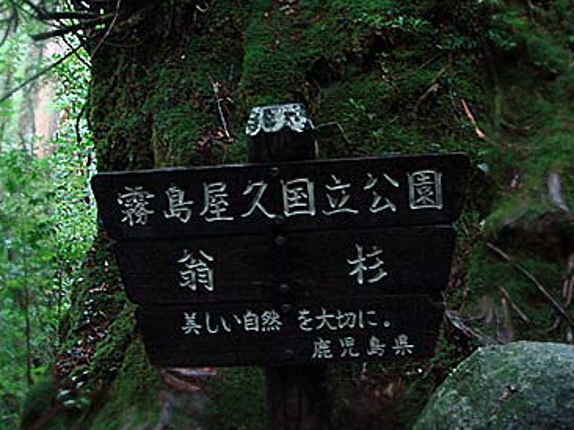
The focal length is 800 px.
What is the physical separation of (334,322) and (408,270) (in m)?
0.30

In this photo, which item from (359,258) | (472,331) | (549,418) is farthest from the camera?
(472,331)

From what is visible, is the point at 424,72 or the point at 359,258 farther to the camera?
the point at 424,72

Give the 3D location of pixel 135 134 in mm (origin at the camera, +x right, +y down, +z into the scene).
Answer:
(-952, -515, 5182)

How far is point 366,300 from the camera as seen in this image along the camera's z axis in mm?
2573

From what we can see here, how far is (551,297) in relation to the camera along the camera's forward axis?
405 cm

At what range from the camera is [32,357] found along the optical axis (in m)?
8.76

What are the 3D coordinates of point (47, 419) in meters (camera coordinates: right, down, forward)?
(-1.26, 1.08, 4.43)

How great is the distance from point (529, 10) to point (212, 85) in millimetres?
2036

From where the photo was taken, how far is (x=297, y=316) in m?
2.64

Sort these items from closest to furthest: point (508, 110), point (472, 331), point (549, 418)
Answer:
point (549, 418) < point (472, 331) < point (508, 110)

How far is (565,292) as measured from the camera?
409 cm

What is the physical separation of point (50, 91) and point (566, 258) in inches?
523

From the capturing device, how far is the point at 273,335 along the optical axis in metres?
2.66

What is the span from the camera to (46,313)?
8316 millimetres

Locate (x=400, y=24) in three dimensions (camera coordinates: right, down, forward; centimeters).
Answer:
(67, -112, 463)

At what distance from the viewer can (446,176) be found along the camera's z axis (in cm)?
247

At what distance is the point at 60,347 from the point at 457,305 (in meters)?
2.31

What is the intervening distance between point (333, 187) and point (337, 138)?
1.96m

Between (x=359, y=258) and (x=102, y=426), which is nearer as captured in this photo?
(x=359, y=258)

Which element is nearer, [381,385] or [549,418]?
[549,418]

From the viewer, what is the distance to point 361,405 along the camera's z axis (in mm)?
3960

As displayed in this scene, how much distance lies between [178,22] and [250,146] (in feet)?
9.22
